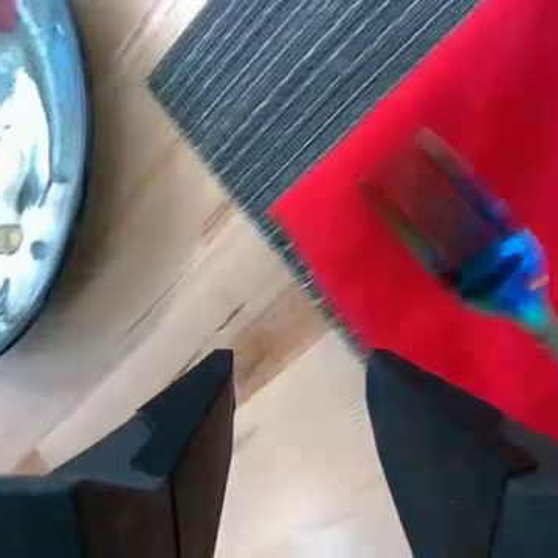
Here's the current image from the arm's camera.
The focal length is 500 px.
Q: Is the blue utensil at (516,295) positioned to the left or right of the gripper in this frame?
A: right
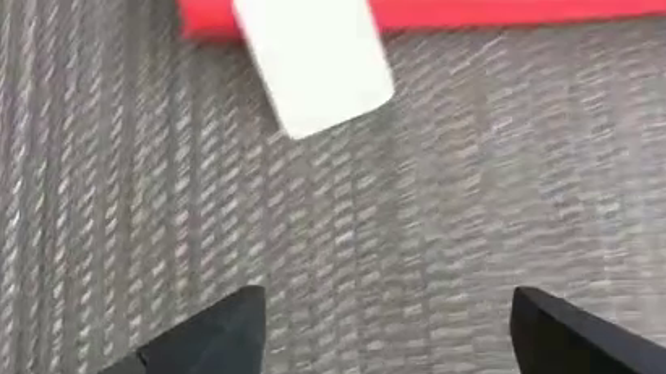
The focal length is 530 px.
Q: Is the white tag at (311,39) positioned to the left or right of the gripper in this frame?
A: left
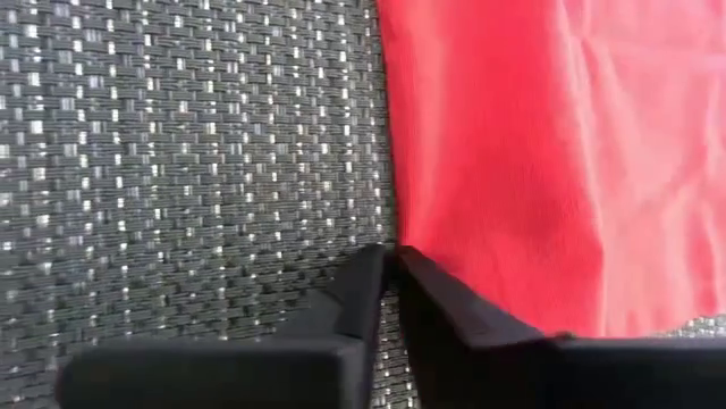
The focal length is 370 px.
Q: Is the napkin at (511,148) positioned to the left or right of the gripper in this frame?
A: right
